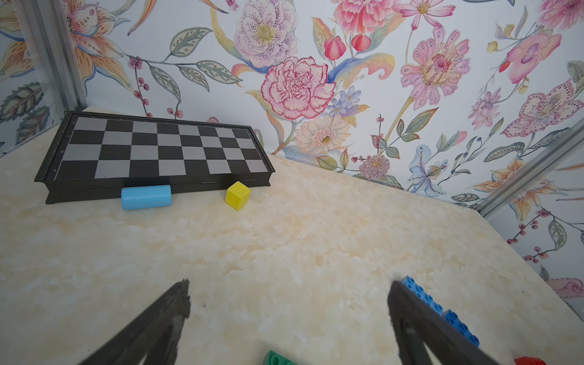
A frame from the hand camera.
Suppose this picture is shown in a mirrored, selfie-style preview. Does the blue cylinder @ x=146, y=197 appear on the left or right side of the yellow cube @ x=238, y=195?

Right.

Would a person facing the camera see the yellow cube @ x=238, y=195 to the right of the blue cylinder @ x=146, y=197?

No.

